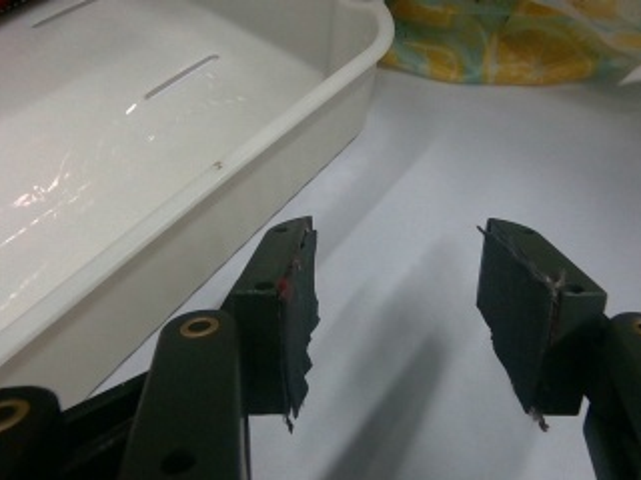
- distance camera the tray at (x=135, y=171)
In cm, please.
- about 15 cm
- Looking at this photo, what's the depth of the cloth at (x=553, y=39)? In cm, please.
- about 17 cm
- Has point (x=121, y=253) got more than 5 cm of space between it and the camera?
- yes
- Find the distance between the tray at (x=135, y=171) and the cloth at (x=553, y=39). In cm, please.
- about 17 cm
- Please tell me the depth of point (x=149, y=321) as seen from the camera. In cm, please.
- about 12 cm
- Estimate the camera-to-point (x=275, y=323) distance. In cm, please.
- about 7 cm
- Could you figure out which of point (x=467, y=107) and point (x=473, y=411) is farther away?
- point (x=467, y=107)
